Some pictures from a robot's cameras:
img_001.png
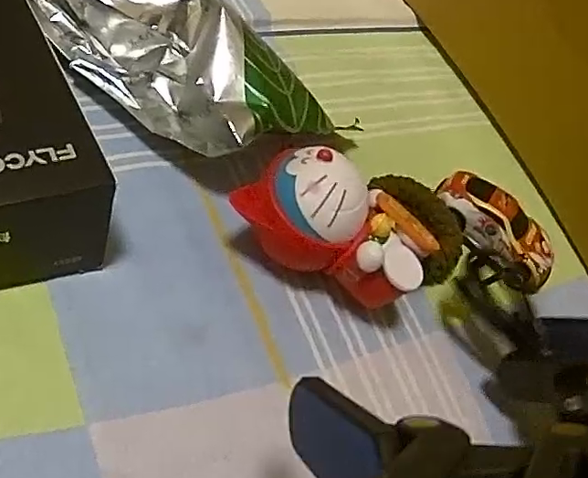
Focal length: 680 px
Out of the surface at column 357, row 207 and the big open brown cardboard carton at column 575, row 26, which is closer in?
Looks like the surface at column 357, row 207.
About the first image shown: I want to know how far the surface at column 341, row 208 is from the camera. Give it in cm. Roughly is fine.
Somewhere near 23 cm.
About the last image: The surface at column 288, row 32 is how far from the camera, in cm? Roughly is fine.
35 cm or so.
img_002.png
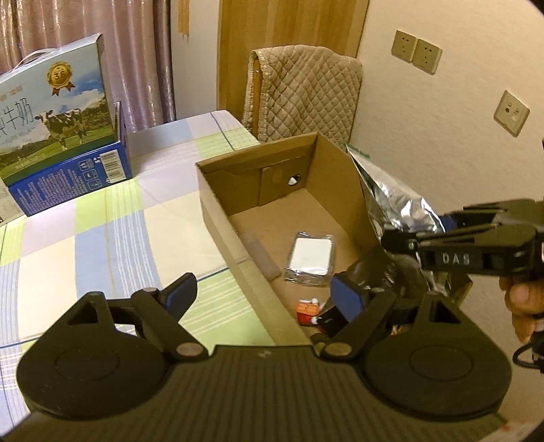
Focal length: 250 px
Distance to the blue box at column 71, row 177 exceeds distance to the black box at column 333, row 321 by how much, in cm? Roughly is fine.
Roughly 13 cm farther from the camera.
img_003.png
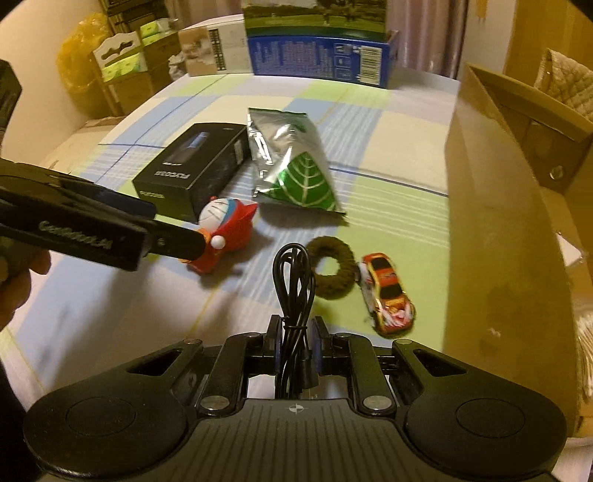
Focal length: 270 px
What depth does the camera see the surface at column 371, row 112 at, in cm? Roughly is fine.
Depth: 36 cm.
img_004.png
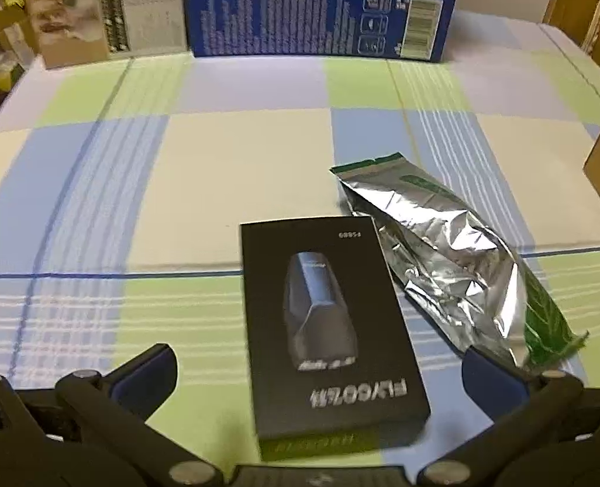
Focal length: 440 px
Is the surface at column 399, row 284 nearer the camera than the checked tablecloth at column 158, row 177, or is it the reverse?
The surface at column 399, row 284 is nearer.
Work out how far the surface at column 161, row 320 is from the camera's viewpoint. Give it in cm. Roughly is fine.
The surface at column 161, row 320 sits about 25 cm away.
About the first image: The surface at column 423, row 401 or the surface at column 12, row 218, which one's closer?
It looks like the surface at column 12, row 218 is nearer.
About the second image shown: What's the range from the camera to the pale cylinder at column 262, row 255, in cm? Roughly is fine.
39 cm, roughly.
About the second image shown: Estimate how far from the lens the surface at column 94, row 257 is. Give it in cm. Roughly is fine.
The camera is 35 cm from the surface at column 94, row 257.
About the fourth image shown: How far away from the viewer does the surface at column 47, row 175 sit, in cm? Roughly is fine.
Estimated at 32 cm.
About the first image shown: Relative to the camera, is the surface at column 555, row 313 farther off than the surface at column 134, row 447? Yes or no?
Yes.
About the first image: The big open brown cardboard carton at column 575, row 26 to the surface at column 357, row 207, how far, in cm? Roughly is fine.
Close to 16 cm.
